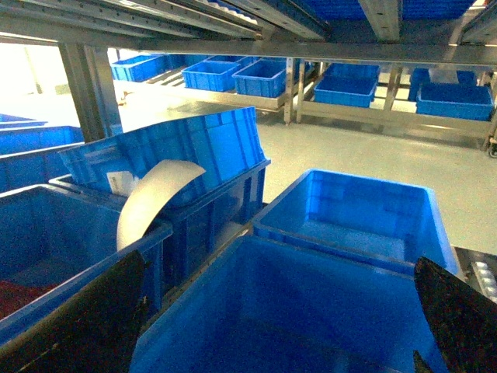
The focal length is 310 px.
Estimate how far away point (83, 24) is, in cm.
65.7
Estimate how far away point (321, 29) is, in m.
0.627
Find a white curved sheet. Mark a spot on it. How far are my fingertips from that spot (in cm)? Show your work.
Where the fingertips would meet: pixel (280, 264), depth ≈ 10.0 cm
White curved sheet: pixel (156, 198), depth ≈ 49.2 cm
Ahead = object depth − fingertip depth = 49.2 − 10.0 = 39.2 cm
Right of the fingertips ≈ -16.2 cm
Down from the fingertips ≈ -1.6 cm
Total distance = √(ahead² + right² + down²) = √(39.2² + (-16.2)² + (-1.6)²) = 42.4 cm
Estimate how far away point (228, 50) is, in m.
0.773
